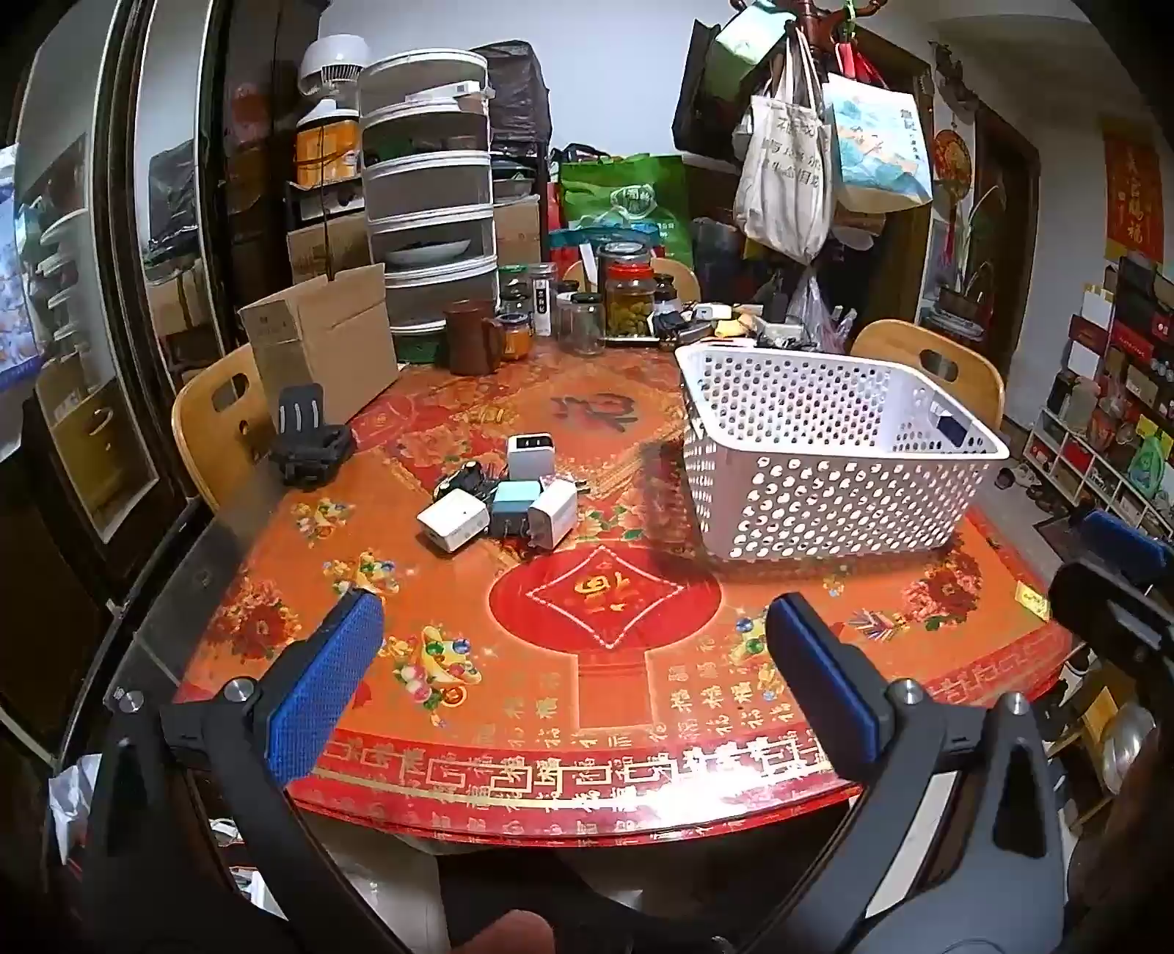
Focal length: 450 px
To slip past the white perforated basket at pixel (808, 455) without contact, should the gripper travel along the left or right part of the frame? Left.
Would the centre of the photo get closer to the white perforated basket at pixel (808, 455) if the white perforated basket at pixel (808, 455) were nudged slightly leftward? Yes.
